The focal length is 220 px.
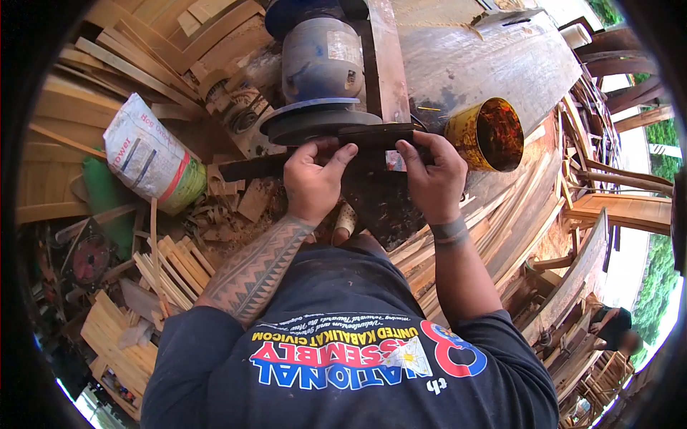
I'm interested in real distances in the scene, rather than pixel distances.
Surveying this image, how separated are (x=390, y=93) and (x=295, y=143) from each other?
0.186 metres

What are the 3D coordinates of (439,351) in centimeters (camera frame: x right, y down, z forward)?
(9.5, 14.3, 19.7)

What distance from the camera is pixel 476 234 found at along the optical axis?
4.303 ft

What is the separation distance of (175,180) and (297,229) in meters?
0.958

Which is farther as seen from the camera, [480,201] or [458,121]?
[480,201]

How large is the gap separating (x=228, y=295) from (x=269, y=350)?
0.474 feet

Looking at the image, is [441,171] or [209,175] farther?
[209,175]

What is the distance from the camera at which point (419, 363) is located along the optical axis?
18.8 centimetres

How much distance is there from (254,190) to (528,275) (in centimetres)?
222.7

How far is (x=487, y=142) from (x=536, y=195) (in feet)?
3.953

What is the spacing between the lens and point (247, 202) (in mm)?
1151

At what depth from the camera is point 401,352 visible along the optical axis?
7.85 inches

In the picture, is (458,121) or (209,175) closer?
(458,121)

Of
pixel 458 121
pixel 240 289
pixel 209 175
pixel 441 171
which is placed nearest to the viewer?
pixel 441 171

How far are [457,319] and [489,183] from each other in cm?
116.0

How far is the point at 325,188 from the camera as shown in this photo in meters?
0.294

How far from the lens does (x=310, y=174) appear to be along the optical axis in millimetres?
282

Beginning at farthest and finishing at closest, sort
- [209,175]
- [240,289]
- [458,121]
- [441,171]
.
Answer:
[209,175] > [458,121] > [240,289] > [441,171]

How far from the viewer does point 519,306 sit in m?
1.541

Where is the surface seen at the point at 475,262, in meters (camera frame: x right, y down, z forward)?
(0.199, 0.067, 0.313)

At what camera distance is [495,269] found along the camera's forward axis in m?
1.268

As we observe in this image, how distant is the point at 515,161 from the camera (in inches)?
15.35

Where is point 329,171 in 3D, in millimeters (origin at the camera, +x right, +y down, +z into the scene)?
(-32, -66, 294)
